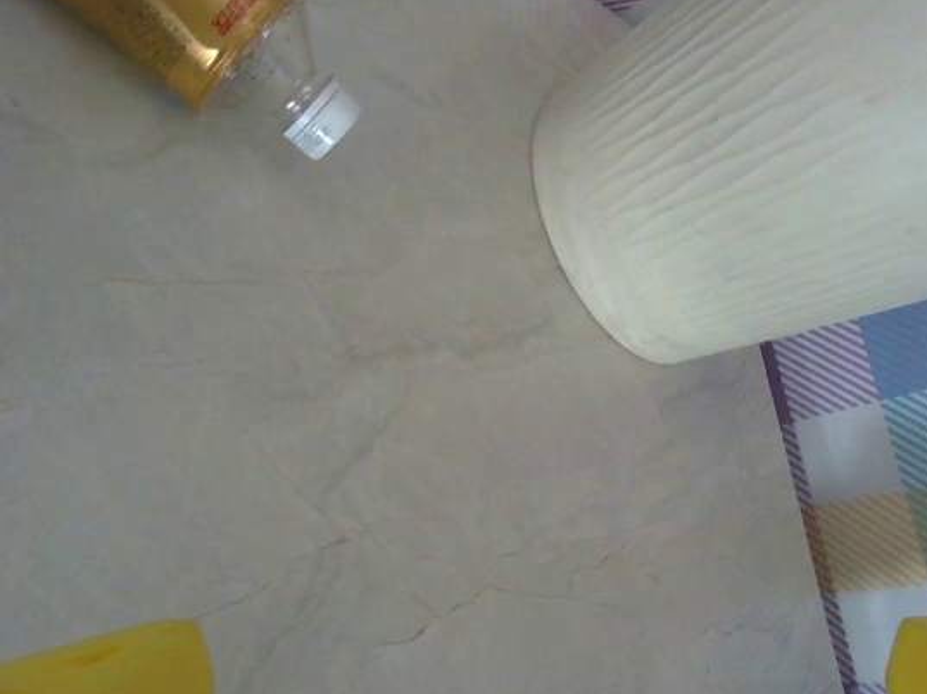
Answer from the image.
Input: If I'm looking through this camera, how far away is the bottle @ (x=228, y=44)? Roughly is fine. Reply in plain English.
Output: Depth: 234 mm.
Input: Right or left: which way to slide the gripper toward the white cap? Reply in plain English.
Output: Left for the white cap.
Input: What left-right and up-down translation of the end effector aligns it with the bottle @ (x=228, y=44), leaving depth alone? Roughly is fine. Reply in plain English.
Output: 110 mm to the left and 81 mm up.
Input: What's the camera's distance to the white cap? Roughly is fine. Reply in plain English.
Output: 269 mm, roughly.
